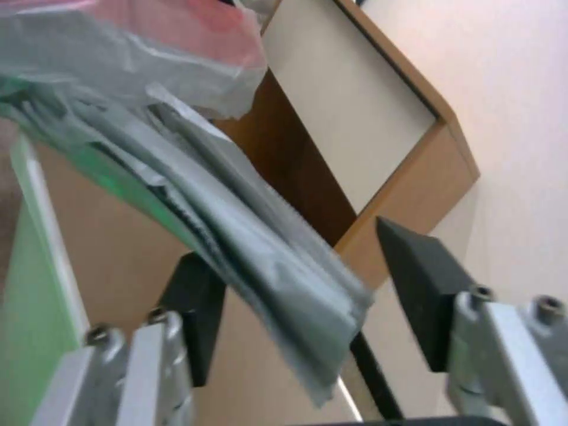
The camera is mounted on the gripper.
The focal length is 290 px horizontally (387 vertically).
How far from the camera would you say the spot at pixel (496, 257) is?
about 58.7 centimeters
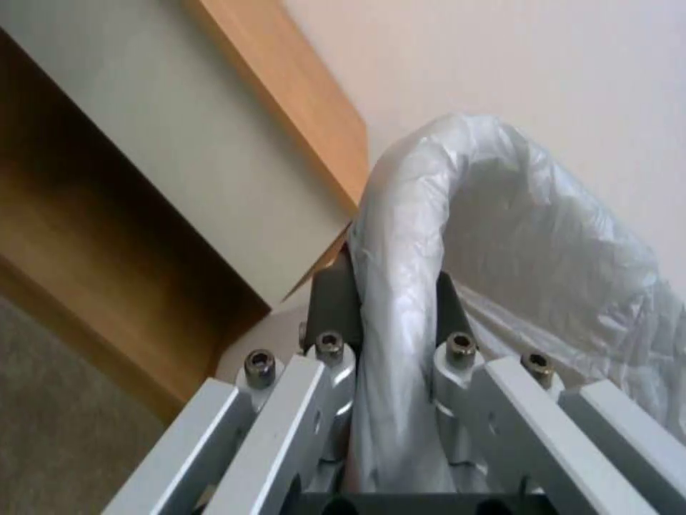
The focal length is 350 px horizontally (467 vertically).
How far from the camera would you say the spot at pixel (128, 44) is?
about 33.6 centimeters
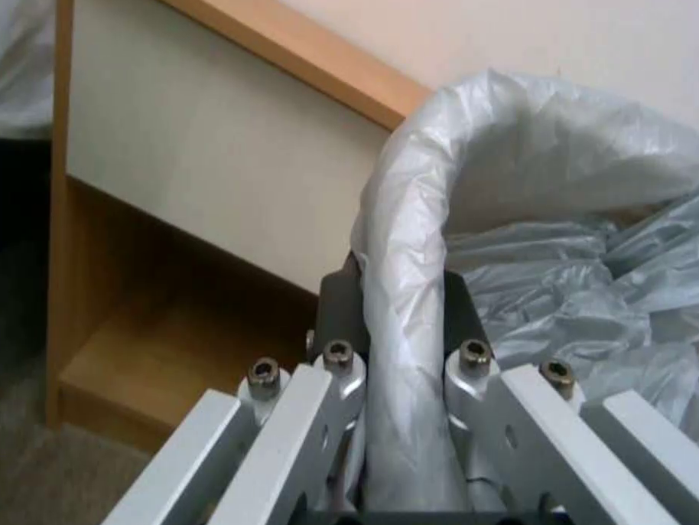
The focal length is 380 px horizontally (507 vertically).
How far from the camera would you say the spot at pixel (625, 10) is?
about 57.9 centimeters
